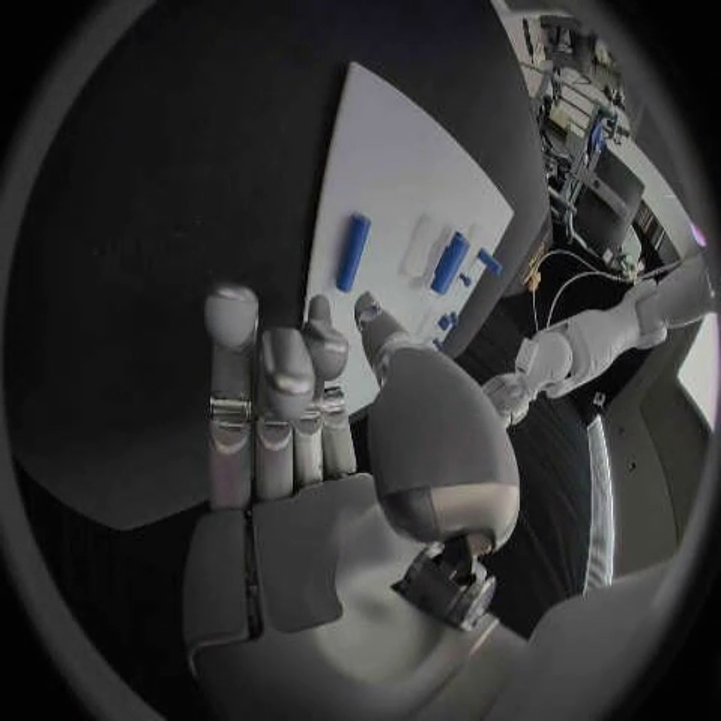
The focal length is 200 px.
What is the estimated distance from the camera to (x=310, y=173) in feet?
0.328

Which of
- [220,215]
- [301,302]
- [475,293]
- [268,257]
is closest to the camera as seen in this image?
[220,215]

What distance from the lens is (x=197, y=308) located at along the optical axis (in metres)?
0.107

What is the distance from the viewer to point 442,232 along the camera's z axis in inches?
7.71

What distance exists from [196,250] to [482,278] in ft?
1.585

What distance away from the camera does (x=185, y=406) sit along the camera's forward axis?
0.464ft

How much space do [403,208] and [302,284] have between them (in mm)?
100

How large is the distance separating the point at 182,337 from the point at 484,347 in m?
2.031

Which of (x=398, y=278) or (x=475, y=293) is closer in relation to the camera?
(x=398, y=278)

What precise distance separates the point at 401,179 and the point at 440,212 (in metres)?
0.069

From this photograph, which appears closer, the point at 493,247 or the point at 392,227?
the point at 392,227

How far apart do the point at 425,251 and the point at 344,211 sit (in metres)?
0.112

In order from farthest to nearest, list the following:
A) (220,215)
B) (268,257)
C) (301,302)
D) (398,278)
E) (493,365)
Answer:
(493,365) > (398,278) > (301,302) > (268,257) > (220,215)

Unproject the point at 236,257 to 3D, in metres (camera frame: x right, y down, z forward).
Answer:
(-0.073, -0.051, 0.106)

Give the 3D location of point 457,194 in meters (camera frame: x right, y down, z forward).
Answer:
(0.109, -0.141, 0.171)

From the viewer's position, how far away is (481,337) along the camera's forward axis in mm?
1733

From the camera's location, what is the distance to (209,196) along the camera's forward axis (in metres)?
0.075

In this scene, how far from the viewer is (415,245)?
18.8cm

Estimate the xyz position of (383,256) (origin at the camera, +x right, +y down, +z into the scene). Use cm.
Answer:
(2.7, -7.6, 17.5)

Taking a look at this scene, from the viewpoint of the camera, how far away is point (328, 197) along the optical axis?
113mm

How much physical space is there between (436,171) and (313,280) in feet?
0.443

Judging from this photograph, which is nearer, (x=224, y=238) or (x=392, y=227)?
(x=224, y=238)

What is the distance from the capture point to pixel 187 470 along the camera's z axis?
19.3cm
